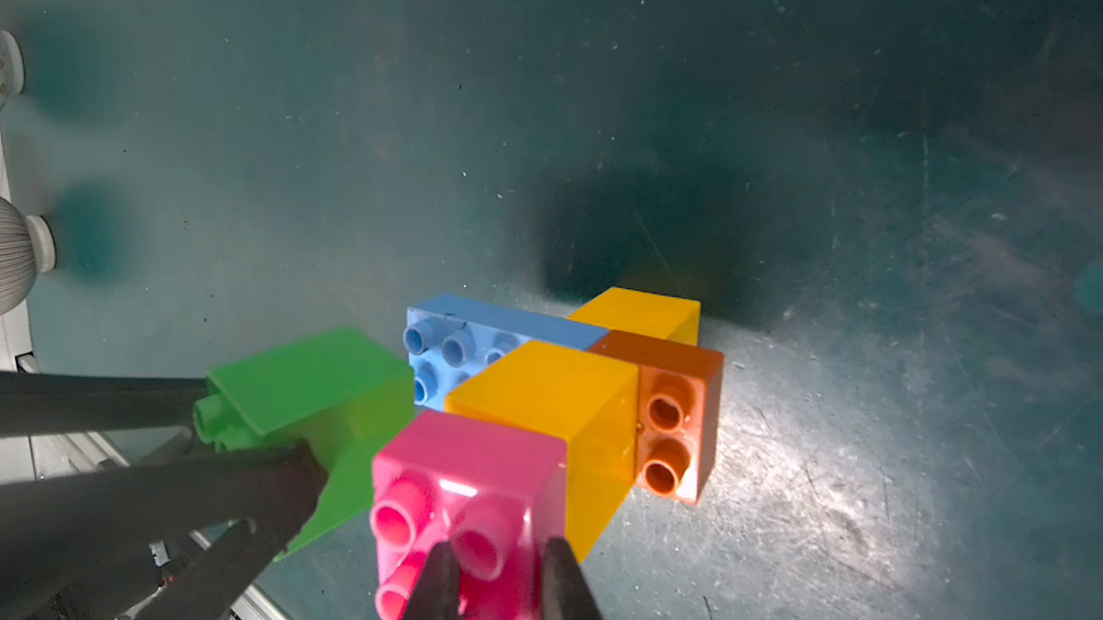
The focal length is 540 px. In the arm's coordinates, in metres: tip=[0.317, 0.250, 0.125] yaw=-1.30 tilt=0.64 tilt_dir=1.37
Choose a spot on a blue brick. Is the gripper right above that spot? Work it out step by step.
Blue brick: at (460, 333)
Going straight down, the gripper lands at: (485, 577)
Error right in the picture ~ -0.045 m
Error up in the picture ~ 0.020 m
Picture right, in the arm's axes = (cos(yaw), sin(yaw)) = (cos(-1.30), sin(-1.30)) = (0.267, -0.964)
Picture up, in the arm's axes = (-sin(yaw), cos(yaw)) = (0.964, 0.267)
Move = error right * picture right + error up * picture up = -0.045 * (0.267, -0.964) + 0.020 * (0.964, 0.267) = (0.007, 0.049) m
Target = tip + move = (0.317, 0.250) + (0.007, 0.049) = (0.324, 0.299) m
Length of the move = sqrt(0.007**2 + 0.049**2) = 0.049 m
Lined up (within 0.02 m)? 0.049 >= 0.02, so no
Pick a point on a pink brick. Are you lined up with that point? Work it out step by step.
Pink brick: at (466, 478)
Going straight down, the gripper lands at: (485, 577)
Error right in the picture ~ -0.002 m
Error up in the picture ~ 0.018 m
Picture right, in the arm's axes = (cos(yaw), sin(yaw)) = (cos(-1.30), sin(-1.30)) = (0.267, -0.964)
Picture up, in the arm's axes = (-sin(yaw), cos(yaw)) = (0.964, 0.267)
Move = error right * picture right + error up * picture up = -0.002 * (0.267, -0.964) + 0.018 * (0.964, 0.267) = (0.017, 0.007) m
Target = tip + move = (0.317, 0.250) + (0.017, 0.007) = (0.334, 0.257) m
Length of the move = sqrt(0.017**2 + 0.007**2) = 0.018 m
Lined up (within 0.02 m)? 0.018 < 0.02, so yes
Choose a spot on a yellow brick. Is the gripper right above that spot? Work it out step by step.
Yellow brick: at (557, 390)
Going straight down, the gripper lands at: (485, 577)
Error right in the picture ~ -0.002 m
Error up in the picture ~ 0.021 m
Picture right, in the arm's axes = (cos(yaw), sin(yaw)) = (cos(-1.30), sin(-1.30)) = (0.267, -0.964)
Picture up, in the arm's axes = (-sin(yaw), cos(yaw)) = (0.964, 0.267)
Move = error right * picture right + error up * picture up = -0.002 * (0.267, -0.964) + 0.021 * (0.964, 0.267) = (0.020, 0.008) m
Target = tip + move = (0.317, 0.250) + (0.020, 0.008) = (0.337, 0.258) m
Length of the move = sqrt(0.020**2 + 0.008**2) = 0.022 m
Lined up (within 0.02 m)? 0.022 >= 0.02, so no
